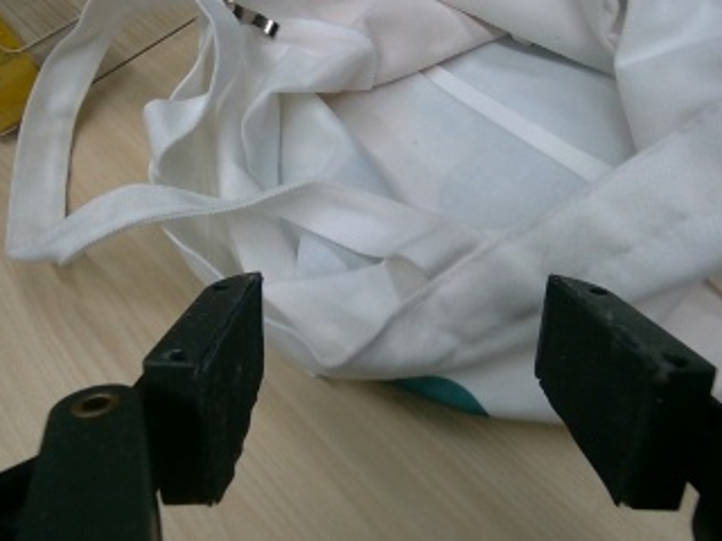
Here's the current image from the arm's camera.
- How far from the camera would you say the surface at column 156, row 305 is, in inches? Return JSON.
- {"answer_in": 8.4}
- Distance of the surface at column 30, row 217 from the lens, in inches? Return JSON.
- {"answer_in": 9.0}
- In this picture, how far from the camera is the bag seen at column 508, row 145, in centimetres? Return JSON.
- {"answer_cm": 23.8}
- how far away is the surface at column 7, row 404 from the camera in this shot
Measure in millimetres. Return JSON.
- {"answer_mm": 195}
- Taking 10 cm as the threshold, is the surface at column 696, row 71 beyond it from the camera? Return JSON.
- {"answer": true}
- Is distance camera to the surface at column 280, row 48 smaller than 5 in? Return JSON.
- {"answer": false}
